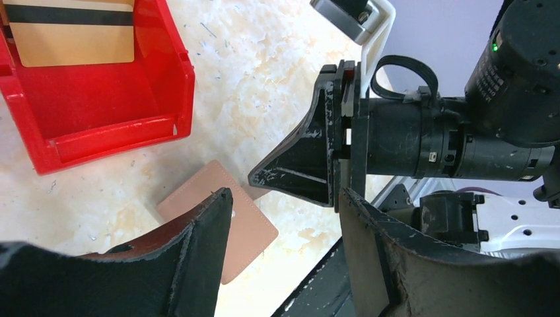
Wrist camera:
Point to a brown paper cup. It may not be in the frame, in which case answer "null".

null

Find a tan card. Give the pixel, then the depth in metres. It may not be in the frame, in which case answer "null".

<72, 40>, 0.235m

